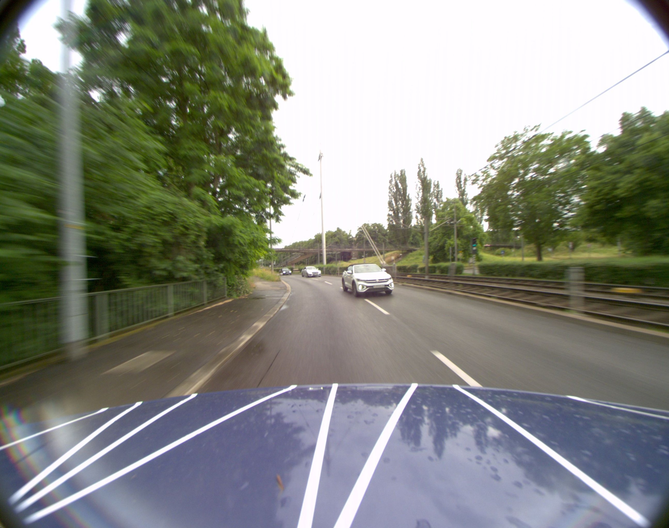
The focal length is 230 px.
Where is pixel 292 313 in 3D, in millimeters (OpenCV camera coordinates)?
(-1547, 1680, 8373)

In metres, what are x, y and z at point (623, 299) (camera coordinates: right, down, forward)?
(9.07, 1.02, 7.40)

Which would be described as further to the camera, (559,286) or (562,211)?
(562,211)

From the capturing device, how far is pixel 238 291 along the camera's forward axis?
12451 millimetres

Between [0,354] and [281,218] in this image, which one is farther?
[281,218]

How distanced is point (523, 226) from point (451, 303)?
29450mm

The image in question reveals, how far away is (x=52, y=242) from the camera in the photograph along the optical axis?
391 centimetres

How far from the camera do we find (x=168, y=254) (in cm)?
784

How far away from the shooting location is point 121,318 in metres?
6.19

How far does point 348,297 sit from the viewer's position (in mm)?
11573

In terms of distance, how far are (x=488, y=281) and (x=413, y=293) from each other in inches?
363

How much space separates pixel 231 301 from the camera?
11.1 m

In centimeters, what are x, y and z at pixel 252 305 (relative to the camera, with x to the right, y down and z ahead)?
(-356, 164, 1001)

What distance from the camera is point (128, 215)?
6760 millimetres

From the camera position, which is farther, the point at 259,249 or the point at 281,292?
the point at 281,292

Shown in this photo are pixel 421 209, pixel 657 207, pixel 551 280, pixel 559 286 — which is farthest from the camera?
pixel 421 209

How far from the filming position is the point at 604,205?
18232 millimetres

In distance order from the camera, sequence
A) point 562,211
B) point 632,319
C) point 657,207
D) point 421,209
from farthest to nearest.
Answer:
point 421,209, point 562,211, point 657,207, point 632,319

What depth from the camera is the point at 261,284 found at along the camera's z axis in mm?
20955

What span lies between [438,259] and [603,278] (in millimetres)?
45170

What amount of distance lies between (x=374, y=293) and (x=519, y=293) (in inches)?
244

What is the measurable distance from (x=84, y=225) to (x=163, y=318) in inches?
142

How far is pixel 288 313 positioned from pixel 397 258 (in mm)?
68785
